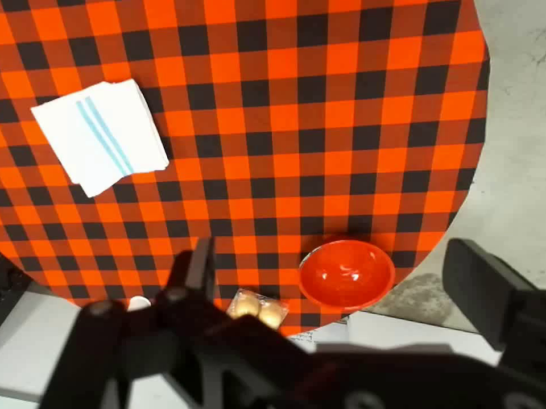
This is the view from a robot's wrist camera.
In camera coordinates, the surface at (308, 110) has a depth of 61.3 cm.
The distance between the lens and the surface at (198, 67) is 58.8 cm.
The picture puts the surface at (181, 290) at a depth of 11.4 cm.
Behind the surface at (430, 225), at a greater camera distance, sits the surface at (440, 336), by 102.7 cm.
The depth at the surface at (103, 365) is 8.7 cm.
